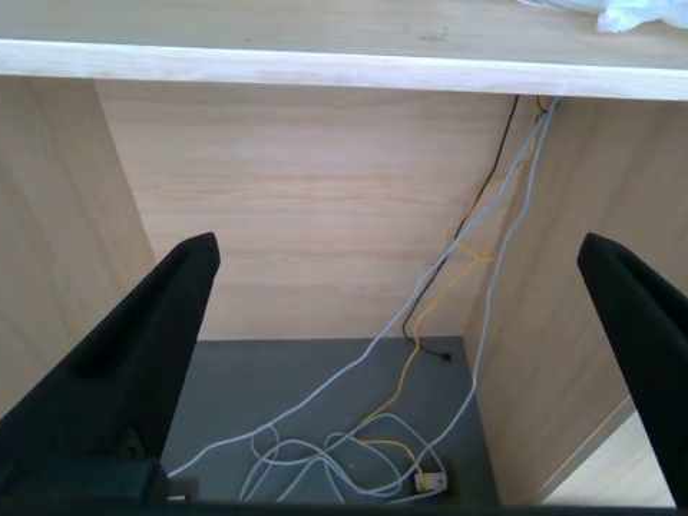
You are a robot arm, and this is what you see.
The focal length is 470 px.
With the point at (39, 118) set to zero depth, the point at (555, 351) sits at 141 mm.
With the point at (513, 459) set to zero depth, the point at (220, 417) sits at 185 mm.
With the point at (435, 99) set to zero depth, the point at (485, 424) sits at 292 mm.
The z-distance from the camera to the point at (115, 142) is 851 mm.
